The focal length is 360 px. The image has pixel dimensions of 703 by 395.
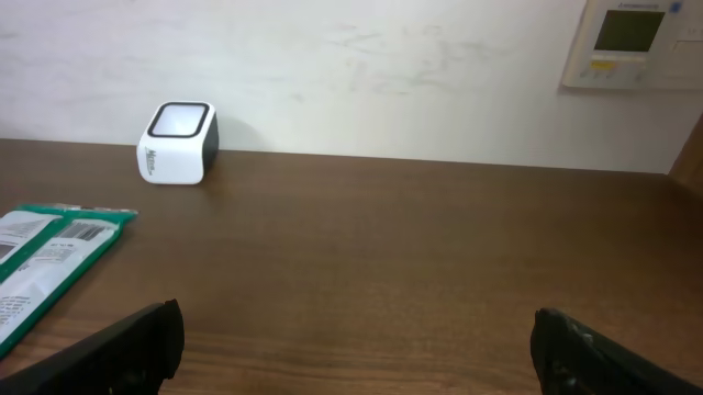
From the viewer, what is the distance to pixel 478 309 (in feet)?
1.081

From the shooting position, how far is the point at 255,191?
1.660 feet

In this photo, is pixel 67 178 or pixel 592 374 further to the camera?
pixel 67 178

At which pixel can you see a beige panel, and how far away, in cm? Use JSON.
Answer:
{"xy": [631, 44], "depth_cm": 51.4}

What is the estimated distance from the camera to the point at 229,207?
18.28 inches

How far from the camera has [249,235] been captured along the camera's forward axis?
415 millimetres

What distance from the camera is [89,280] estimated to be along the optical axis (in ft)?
1.111

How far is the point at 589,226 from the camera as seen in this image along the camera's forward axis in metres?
0.466

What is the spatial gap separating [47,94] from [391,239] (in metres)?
0.626

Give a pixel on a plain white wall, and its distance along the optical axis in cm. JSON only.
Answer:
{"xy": [383, 76], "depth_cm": 56.1}

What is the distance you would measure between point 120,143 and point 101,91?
0.091 meters

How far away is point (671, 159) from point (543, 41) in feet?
1.075

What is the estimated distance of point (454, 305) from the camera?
33.2 centimetres

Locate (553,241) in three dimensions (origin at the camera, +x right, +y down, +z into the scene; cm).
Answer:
(24.8, 5.5, 43.0)

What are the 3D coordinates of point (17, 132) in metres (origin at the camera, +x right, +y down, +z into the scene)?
(-0.593, -0.115, 0.631)

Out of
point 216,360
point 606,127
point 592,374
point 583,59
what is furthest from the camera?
point 606,127

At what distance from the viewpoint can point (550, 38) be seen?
52.3 centimetres

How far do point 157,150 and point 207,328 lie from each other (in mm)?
296

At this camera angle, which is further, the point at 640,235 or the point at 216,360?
the point at 640,235
